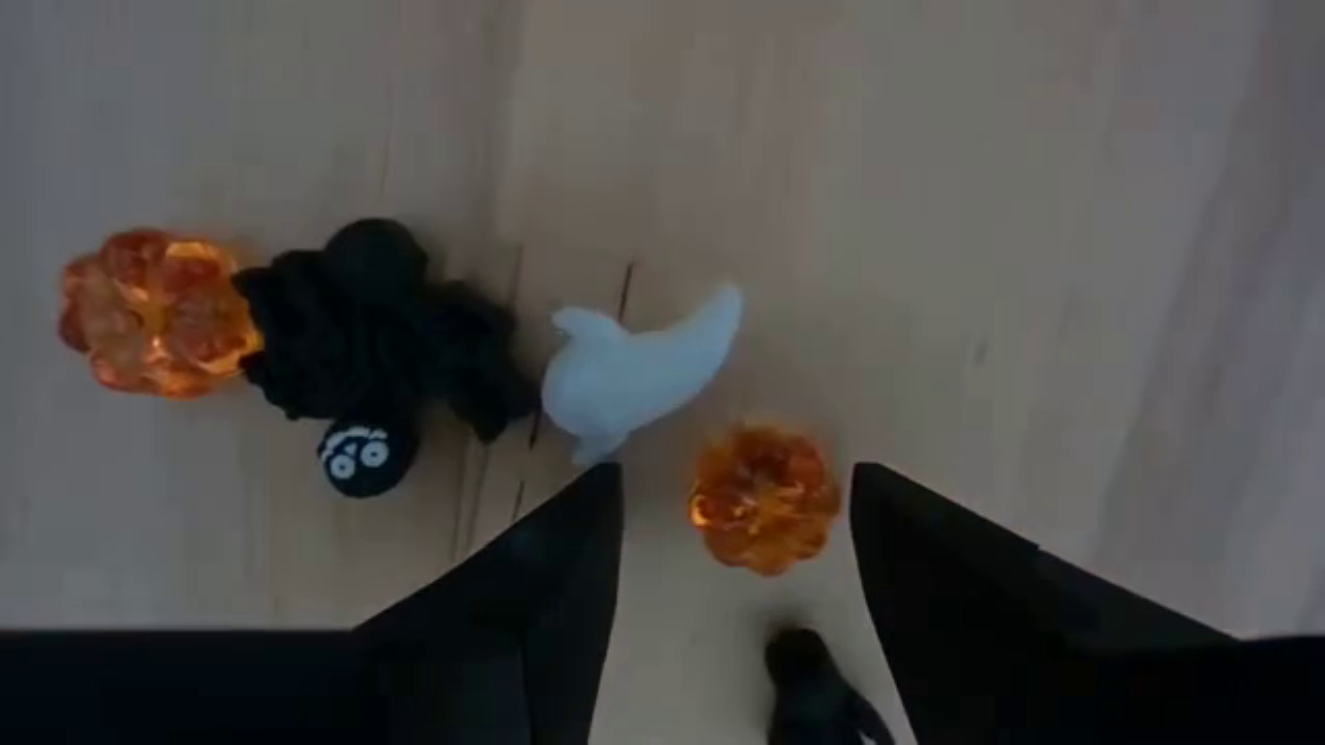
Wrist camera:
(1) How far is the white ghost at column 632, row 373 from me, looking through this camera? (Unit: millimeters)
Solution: 101 millimeters
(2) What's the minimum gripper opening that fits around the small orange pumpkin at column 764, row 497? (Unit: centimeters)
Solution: 2 centimeters
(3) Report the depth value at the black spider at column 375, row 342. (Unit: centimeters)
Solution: 9 centimeters
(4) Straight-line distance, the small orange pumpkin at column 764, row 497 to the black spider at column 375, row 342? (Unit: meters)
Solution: 0.06 meters
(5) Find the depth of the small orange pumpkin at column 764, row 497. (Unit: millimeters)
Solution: 102 millimeters
